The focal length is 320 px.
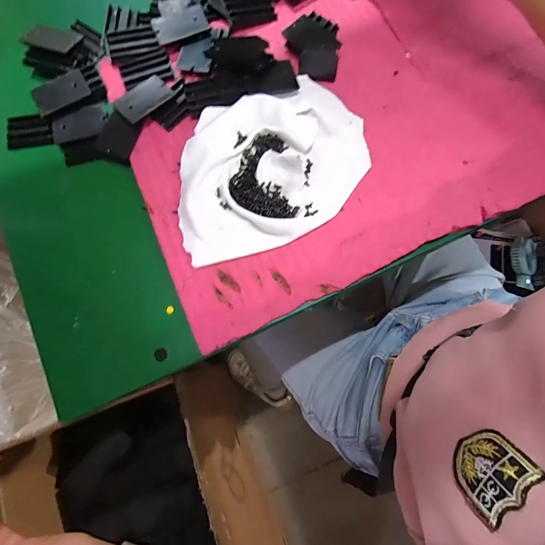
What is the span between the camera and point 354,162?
320 mm

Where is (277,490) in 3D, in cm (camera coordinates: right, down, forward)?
(1.4, 65.8, 97.8)

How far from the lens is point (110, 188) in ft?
1.122

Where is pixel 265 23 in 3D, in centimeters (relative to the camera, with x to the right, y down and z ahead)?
(-0.8, -27.4, 35.6)

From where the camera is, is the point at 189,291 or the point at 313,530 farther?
the point at 313,530

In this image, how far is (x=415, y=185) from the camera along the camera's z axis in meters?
0.317

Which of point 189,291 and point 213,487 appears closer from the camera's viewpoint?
point 189,291

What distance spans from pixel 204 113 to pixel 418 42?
0.801ft

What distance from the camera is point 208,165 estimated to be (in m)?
0.313

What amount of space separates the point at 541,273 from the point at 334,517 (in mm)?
936

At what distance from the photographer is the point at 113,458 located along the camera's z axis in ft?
2.473

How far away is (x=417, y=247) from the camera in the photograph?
30.6cm

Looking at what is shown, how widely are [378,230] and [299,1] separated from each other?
27.6 cm

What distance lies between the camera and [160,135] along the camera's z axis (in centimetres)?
32.8

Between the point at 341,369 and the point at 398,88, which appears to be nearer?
the point at 398,88

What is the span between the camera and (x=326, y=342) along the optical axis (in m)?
0.559

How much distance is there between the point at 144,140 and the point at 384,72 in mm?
259

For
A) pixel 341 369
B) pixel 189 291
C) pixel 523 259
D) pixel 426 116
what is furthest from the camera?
pixel 523 259

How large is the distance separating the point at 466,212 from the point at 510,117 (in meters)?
0.117

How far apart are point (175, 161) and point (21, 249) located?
0.168m

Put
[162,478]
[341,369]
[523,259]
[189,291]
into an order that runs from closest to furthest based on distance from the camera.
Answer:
[189,291], [341,369], [162,478], [523,259]

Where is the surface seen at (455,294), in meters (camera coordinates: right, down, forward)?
(0.273, 0.033, 0.482)

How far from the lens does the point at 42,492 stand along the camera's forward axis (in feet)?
2.744
